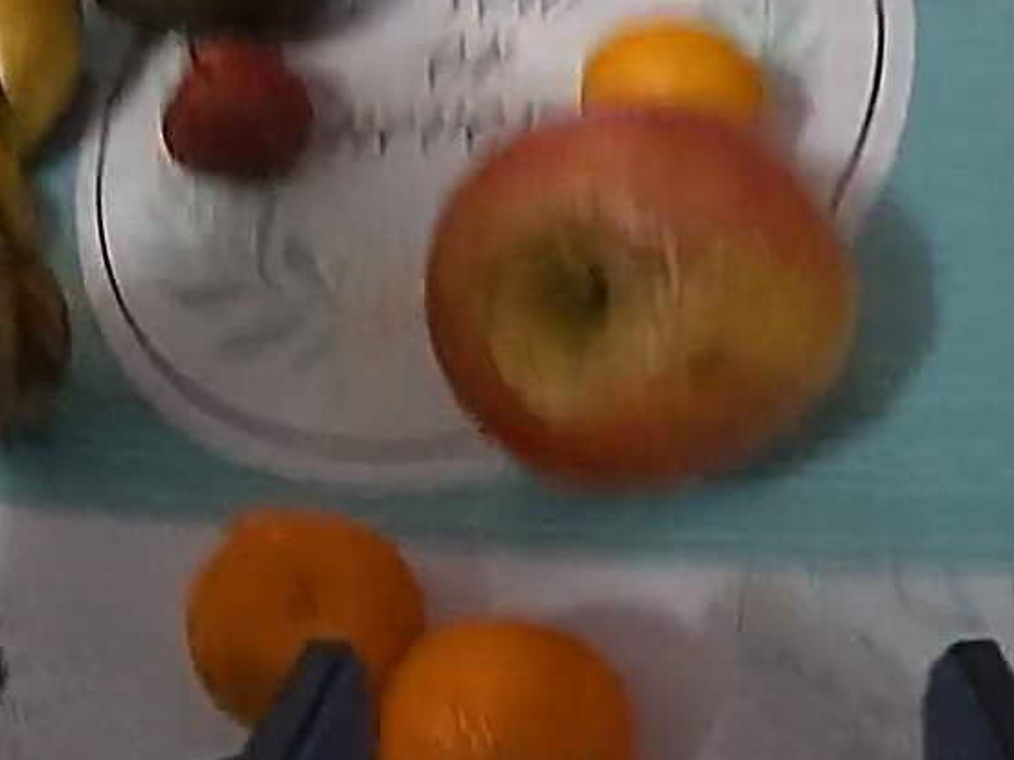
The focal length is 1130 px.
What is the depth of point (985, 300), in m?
0.202
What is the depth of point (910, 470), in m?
0.193
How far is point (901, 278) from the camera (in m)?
0.207
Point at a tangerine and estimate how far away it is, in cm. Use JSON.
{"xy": [507, 731], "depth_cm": 15.5}
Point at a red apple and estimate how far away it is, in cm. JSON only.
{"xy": [640, 292], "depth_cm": 15.6}
